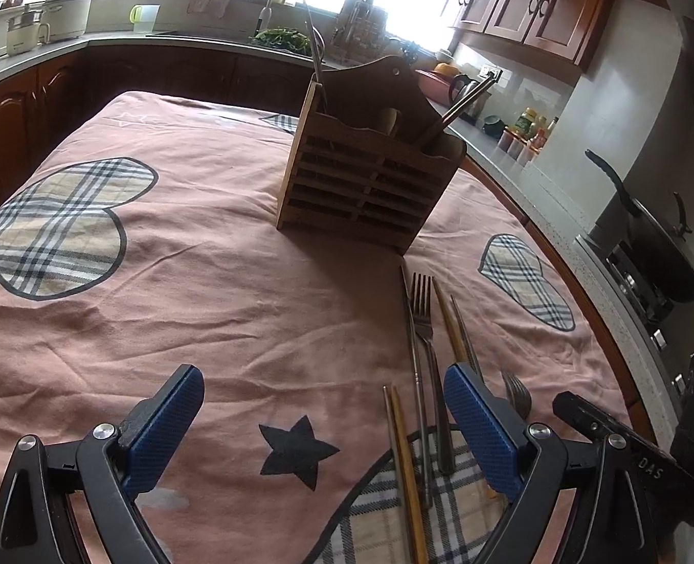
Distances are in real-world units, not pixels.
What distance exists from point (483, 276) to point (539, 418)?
19.1cm

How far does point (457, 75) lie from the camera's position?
4.082ft

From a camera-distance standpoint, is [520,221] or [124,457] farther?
[520,221]

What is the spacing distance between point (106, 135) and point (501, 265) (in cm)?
57.7

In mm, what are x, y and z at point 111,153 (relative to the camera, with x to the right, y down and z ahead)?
(-270, -150, 268)

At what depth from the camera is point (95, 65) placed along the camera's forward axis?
29.93 inches

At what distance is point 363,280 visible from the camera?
28.0 cm

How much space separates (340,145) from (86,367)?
0.796 ft

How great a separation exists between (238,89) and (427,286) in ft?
3.98

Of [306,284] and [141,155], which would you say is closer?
[306,284]

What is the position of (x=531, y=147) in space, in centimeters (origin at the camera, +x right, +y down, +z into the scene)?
(70.6, -49.8, 96.1)

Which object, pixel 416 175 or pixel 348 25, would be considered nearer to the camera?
pixel 416 175

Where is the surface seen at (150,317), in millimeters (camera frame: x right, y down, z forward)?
(-124, 23, 171)

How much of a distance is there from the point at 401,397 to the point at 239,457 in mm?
117

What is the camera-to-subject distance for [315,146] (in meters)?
0.24

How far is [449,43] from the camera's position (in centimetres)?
158.7

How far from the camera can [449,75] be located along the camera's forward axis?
1443 mm

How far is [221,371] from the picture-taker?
169mm

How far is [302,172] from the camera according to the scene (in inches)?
9.99

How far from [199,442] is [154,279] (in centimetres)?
11.9

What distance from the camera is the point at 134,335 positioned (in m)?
0.16

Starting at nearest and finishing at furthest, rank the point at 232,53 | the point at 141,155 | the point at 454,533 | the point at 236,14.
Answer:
the point at 454,533 → the point at 141,155 → the point at 232,53 → the point at 236,14

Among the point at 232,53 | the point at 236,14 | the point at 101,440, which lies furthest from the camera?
the point at 236,14
